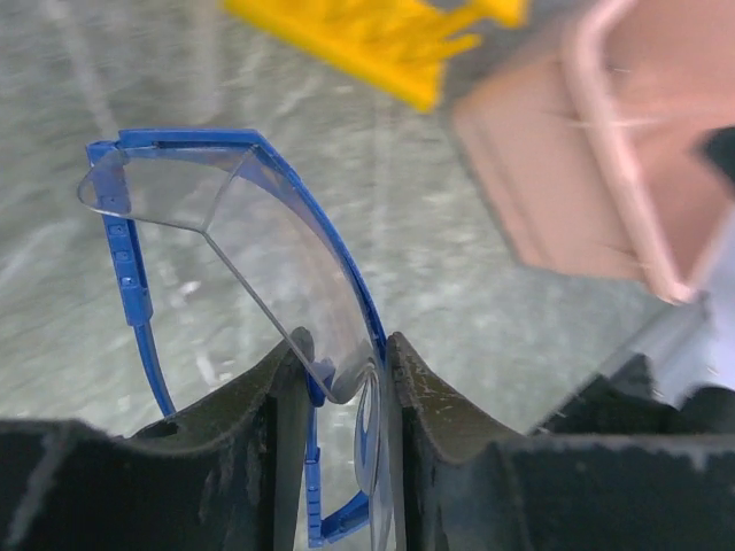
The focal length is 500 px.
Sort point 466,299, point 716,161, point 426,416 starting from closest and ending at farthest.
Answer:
point 426,416 → point 716,161 → point 466,299

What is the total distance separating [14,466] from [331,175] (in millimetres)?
331

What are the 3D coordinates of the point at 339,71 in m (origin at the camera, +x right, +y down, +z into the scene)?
(-0.020, -0.146, 0.354)

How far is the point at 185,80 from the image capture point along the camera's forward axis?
293 mm

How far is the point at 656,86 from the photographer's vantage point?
51.8 cm

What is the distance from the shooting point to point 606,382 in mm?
548

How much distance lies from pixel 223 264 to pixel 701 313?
68.8cm

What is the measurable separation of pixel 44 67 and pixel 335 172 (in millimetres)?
179

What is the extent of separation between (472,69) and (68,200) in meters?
0.33

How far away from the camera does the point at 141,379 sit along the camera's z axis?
28.3 centimetres

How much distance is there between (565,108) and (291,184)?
23.8 cm

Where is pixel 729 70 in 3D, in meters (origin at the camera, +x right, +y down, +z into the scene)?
(0.348, -0.197, 0.470)

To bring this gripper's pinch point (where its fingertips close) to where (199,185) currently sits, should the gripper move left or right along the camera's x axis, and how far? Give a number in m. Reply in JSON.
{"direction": "left", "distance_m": 0.039}

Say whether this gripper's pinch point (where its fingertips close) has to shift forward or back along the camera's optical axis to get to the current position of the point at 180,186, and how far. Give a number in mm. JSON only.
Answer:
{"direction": "back", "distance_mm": 20}

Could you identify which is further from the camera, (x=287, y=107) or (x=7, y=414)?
(x=287, y=107)

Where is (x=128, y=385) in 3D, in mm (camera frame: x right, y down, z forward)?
(-135, 62, 279)

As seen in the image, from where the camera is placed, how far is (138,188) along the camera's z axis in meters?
0.13

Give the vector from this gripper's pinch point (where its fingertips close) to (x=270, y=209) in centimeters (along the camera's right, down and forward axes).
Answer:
(-2.1, -3.7, -1.3)

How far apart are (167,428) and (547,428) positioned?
0.49 m

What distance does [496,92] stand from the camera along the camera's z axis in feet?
1.15

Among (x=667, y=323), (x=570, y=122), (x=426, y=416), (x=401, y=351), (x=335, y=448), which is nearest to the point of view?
(x=426, y=416)

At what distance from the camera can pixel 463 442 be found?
0.07 metres

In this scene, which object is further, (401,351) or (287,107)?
(287,107)

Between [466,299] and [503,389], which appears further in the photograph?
[503,389]

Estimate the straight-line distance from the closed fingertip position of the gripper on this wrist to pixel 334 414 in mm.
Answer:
225

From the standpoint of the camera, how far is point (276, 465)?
0.09 meters

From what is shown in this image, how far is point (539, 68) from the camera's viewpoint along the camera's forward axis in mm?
314
